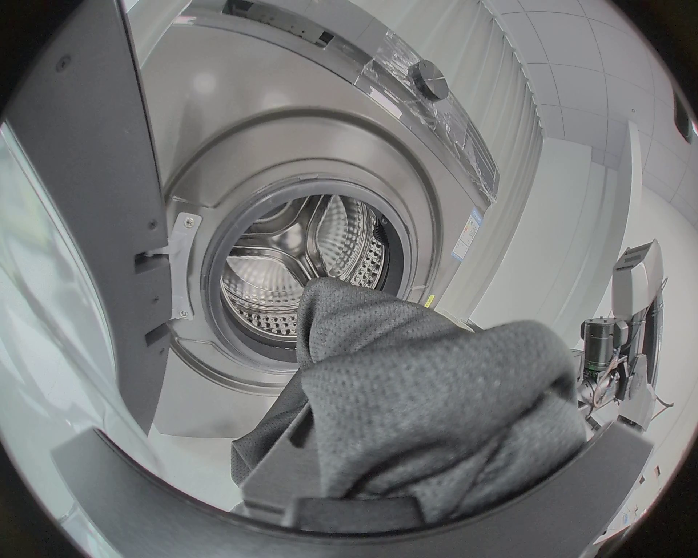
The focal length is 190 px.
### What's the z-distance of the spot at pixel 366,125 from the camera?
17.3 cm from the camera.

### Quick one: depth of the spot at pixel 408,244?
The depth is 28.5 cm.

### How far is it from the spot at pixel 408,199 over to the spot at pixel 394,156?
Straight line: 6.6 cm.

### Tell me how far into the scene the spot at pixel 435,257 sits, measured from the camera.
About 33.4 cm from the camera.

